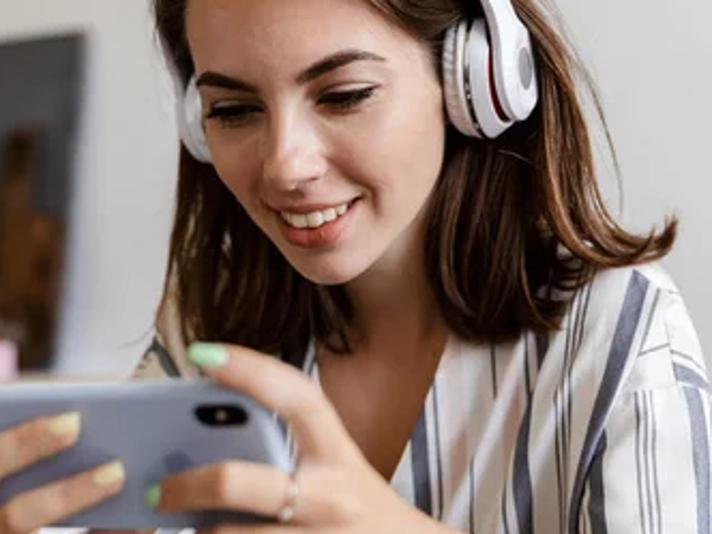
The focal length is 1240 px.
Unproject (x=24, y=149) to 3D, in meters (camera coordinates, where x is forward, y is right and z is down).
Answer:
(2.40, -0.65, -0.23)

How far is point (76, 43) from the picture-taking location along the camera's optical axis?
2.38 meters

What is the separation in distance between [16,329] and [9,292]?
0.15m

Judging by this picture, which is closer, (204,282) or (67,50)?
(204,282)

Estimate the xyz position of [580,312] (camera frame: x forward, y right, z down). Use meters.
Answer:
(1.04, 0.18, 0.04)

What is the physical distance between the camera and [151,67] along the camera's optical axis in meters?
2.27

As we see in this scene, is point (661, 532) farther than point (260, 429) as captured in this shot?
Yes

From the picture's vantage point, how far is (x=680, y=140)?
5.59 feet

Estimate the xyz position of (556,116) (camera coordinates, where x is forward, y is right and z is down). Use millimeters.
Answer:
(1068, 169, -127)

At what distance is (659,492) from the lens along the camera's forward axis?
0.89 meters

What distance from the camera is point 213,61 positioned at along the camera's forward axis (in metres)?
0.96

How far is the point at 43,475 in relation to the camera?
0.64 metres

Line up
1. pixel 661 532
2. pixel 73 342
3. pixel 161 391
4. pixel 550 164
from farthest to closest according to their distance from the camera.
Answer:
pixel 73 342 → pixel 550 164 → pixel 661 532 → pixel 161 391

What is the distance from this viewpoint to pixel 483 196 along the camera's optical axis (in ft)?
3.57

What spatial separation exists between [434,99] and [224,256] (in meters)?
0.31

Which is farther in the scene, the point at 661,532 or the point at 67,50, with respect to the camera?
the point at 67,50

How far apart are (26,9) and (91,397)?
6.75ft

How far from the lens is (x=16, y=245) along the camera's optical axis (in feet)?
7.85

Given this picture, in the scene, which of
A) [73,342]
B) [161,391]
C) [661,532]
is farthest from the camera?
[73,342]

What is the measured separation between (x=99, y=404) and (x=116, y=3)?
1863mm

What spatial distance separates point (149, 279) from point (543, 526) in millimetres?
1370

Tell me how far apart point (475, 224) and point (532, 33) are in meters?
0.17

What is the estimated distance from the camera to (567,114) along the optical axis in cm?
107
